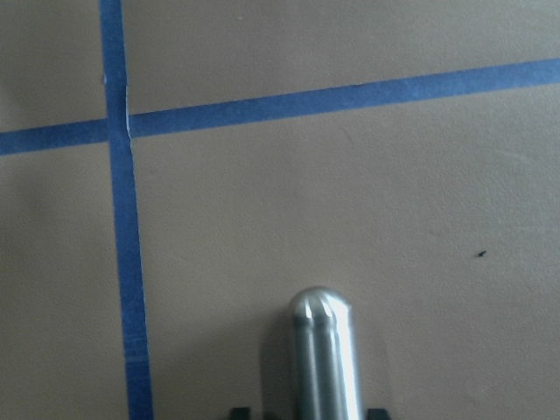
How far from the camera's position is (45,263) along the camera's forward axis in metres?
0.166

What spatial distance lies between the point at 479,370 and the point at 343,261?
6.4 centimetres

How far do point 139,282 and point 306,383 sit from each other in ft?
0.249

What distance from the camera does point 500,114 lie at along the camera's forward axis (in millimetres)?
160

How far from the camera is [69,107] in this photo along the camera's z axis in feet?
0.562

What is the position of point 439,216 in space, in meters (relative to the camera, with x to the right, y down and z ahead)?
(0.062, 0.002, 0.158)

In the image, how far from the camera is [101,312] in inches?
6.42

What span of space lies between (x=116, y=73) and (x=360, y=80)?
101 millimetres

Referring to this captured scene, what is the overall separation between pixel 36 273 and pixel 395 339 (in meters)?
0.146

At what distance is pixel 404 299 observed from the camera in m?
0.156

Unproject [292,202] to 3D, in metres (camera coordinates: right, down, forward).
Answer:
(0.005, -0.004, 0.162)

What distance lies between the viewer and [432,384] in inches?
6.01

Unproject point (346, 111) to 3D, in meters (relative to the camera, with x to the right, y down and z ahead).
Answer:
(0.027, -0.041, 0.164)

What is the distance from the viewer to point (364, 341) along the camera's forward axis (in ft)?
0.510

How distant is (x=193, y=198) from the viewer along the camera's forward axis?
16.5 centimetres

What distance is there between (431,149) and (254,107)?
0.239 feet

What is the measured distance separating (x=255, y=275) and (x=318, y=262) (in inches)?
1.01

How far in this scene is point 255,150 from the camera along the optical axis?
0.540ft
